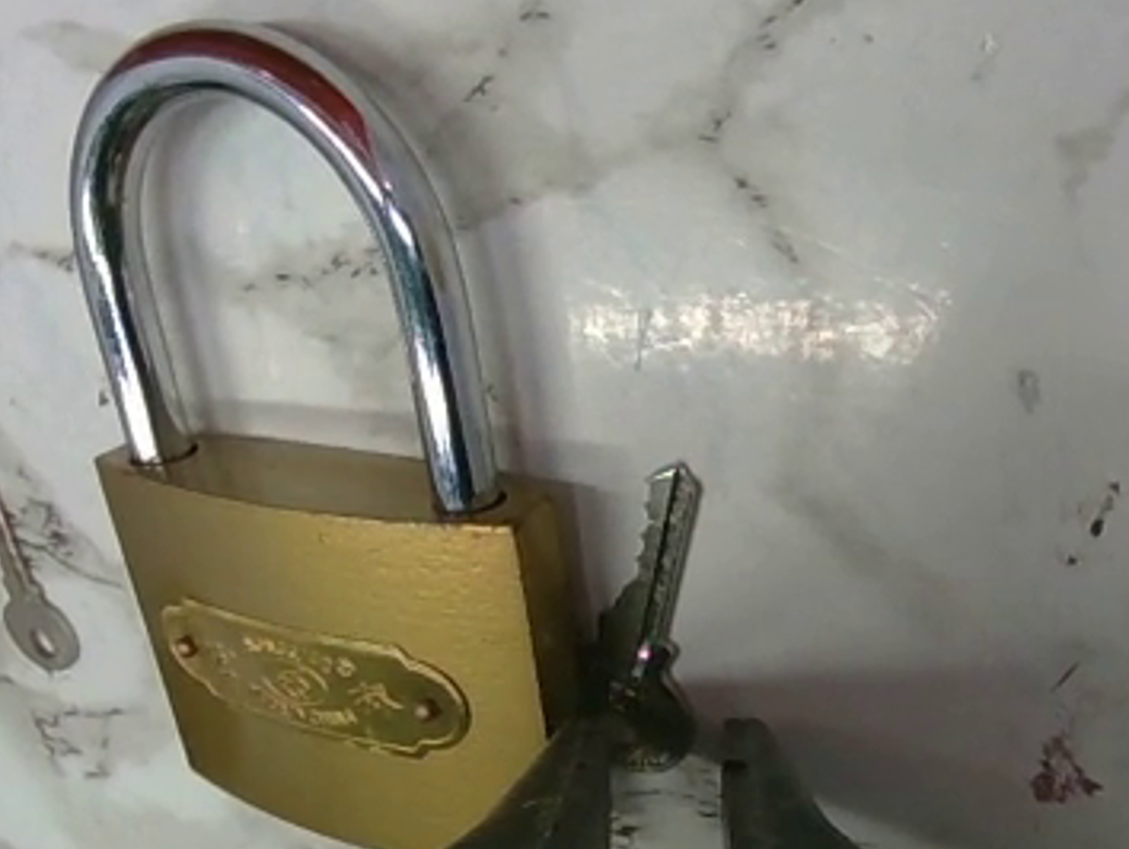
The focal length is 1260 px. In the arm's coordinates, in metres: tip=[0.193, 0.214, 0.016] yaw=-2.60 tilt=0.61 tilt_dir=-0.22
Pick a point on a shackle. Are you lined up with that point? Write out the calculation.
Shackle: pixel (259, 68)
Going straight down, the gripper lands at: (687, 733)
Error right in the picture ≈ -0.041 m
Error up in the picture ≈ 0.075 m
Picture right, in the arm's axes = (cos(yaw), sin(yaw)) = (cos(-2.60), sin(-2.60)) = (-0.857, -0.516)
Picture up, in the arm's axes = (-sin(yaw), cos(yaw)) = (0.516, -0.857)
Move = error right × picture right + error up × picture up = -0.041 × (-0.857, -0.516) + 0.075 × (0.516, -0.857) = (0.074, -0.043) m
Target = tip + move = (0.193, 0.214) + (0.074, -0.043) = (0.267, 0.171) m
Distance to move = √(0.074² + (-0.043)²) = 0.086 m
Lined up (within 0.02 m)? 0.086 ≥ 0.02, so no
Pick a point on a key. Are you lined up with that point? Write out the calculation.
Key: pixel (636, 652)
Going straight down, the gripper lands at: (687, 733)
Error right in the picture ≈ -0.006 m
Error up in the picture ≈ 0.009 m
Picture right, in the arm's axes = (cos(yaw), sin(yaw)) = (cos(-2.60), sin(-2.60)) = (-0.857, -0.516)
Picture up, in the arm's axes = (-sin(yaw), cos(yaw)) = (0.516, -0.857)
Move = error right × picture right + error up × picture up = -0.006 × (-0.857, -0.516) + 0.009 × (0.516, -0.857) = (0.010, -0.005) m
Target = tip + move = (0.193, 0.214) + (0.010, -0.005) = (0.203, 0.209) m
Distance to move = √(0.010² + (-0.005)²) = 0.011 m
Lined up (within 0.02 m)? 0.011 < 0.02, so yes
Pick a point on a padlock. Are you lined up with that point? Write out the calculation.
Padlock: pixel (361, 630)
Going straight down, the gripper lands at: (687, 733)
Error right in the picture ≈ -0.034 m
Error up in the picture ≈ 0.015 m
Picture right, in the arm's axes = (cos(yaw), sin(yaw)) = (cos(-2.60), sin(-2.60)) = (-0.857, -0.516)
Picture up, in the arm's axes = (-sin(yaw), cos(yaw)) = (0.516, -0.857)
Move = error right × picture right + error up × picture up = -0.034 × (-0.857, -0.516) + 0.015 × (0.516, -0.857) = (0.037, 0.005) m
Target = tip + move = (0.193, 0.214) + (0.037, 0.005) = (0.230, 0.219) m
Distance to move = √(0.037² + 0.005²) = 0.037 m
Lined up (within 0.02 m)? 0.037 ≥ 0.02, so no
